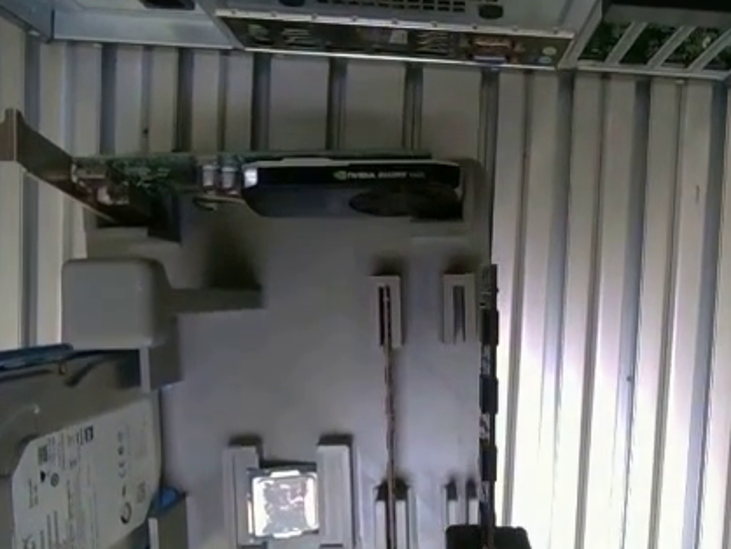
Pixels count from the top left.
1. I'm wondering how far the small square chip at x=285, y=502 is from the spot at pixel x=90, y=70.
24.1cm
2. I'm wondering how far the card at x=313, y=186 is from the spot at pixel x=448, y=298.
9.2cm
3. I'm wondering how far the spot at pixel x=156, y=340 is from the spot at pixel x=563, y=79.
23.8cm
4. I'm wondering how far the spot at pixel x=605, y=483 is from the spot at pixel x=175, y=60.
31.1cm
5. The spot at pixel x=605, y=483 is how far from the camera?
34.6cm
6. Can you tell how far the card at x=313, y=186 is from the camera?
28.4cm
